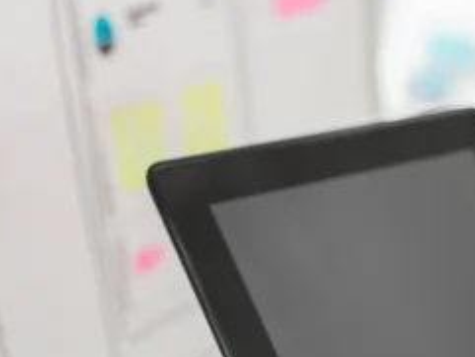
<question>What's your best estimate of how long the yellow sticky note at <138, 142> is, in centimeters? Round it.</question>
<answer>6</answer>
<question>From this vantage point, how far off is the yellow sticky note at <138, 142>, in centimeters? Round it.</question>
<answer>113</answer>
